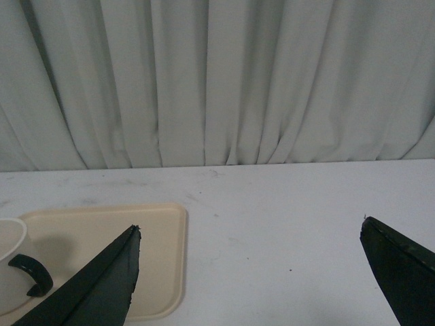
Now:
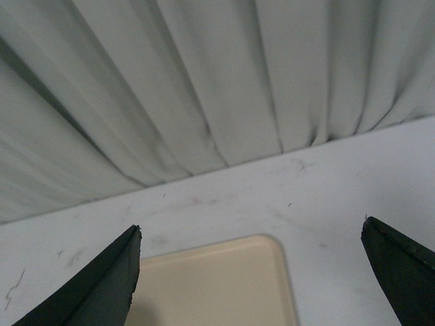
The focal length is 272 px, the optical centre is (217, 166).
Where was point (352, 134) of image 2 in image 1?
[253, 163]
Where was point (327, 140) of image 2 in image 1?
[236, 163]
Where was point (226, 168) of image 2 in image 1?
[160, 167]
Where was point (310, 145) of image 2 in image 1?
[224, 163]
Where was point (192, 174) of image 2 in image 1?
[131, 166]
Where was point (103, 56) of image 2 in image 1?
[105, 49]
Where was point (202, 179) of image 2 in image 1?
[138, 171]
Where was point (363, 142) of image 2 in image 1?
[258, 169]
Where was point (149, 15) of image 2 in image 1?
[145, 35]
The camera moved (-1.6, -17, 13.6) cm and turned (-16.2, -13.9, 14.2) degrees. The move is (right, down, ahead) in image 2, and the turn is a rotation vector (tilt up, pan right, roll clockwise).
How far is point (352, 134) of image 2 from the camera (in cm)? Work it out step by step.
Match in image 1: (253, 163)
Lens distortion: small
With the camera's turn undone = (253, 163) rotated by (16.2, 13.9, -14.2) degrees = (315, 62)
Disparity in y = 62 - 134 = -72 px
Pixels from centre = 62 - 166 = -104 px
Depth = (focal length * move down - pixels from centre * move ahead) / disparity = (272 * (-17) - (-104) * 13.6) / (-72) = (-4624 - (-1414.4)) / (-72) = -3209.6 / (-72) = 44.6 cm
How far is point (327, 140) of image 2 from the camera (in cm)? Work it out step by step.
Match in image 1: (236, 163)
Lens distortion: small
With the camera's turn undone = (236, 163) rotated by (16.2, 13.9, -14.2) degrees = (296, 68)
Disparity in y = 68 - 140 = -72 px
Pixels from centre = 68 - 166 = -98 px
Depth = (focal length * move down - pixels from centre * move ahead) / disparity = (272 * (-17) - (-98) * 13.6) / (-72) = (-4624 - (-1332.8)) / (-72) = -3291.2 / (-72) = 45.7 cm
